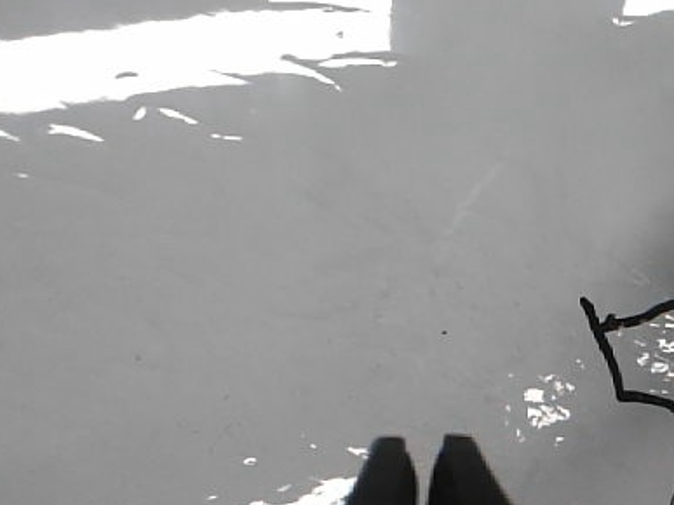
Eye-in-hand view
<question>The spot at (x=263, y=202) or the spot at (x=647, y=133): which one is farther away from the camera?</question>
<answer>the spot at (x=647, y=133)</answer>
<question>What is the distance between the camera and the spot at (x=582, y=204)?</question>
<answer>roughly 31.7 cm</answer>
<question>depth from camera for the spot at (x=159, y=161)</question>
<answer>roughly 26.4 cm</answer>
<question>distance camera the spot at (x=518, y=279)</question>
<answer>roughly 29.9 cm</answer>
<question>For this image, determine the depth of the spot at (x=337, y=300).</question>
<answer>roughly 27.3 cm</answer>
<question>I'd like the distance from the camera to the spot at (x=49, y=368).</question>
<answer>roughly 24.1 cm</answer>
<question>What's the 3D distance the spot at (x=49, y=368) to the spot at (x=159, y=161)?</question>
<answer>roughly 6.7 cm</answer>
